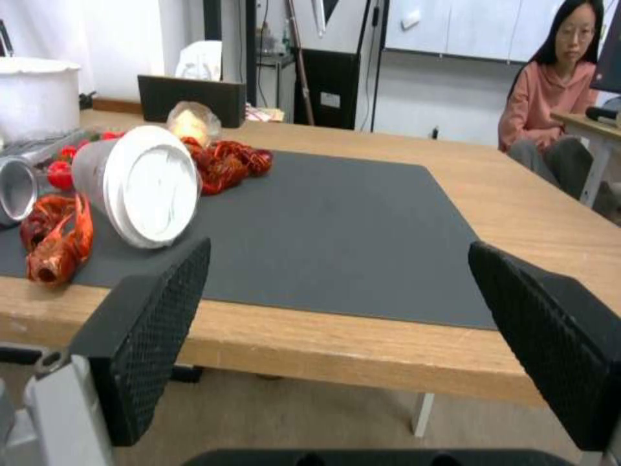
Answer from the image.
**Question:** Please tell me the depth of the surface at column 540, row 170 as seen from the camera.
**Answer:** around 1.466 m

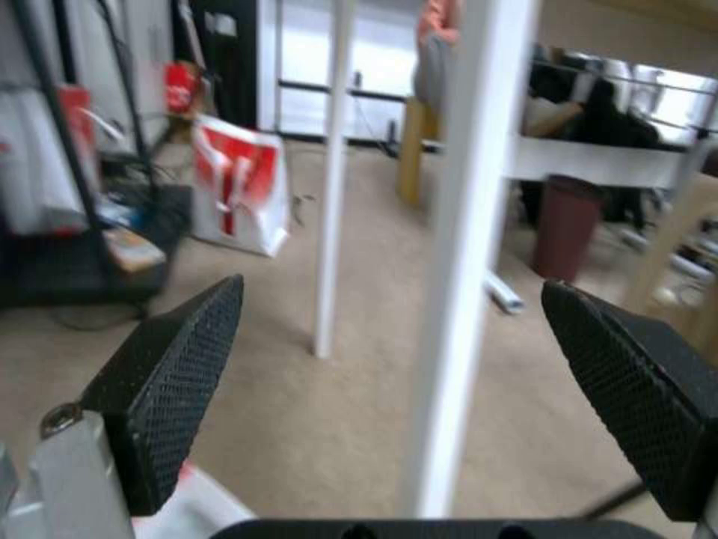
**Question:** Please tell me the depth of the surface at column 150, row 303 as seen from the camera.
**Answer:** around 0.947 m

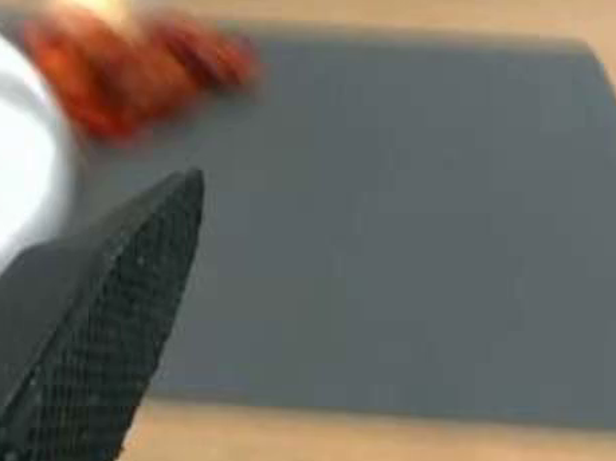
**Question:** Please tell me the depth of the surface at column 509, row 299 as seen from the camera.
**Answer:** around 0.294 m

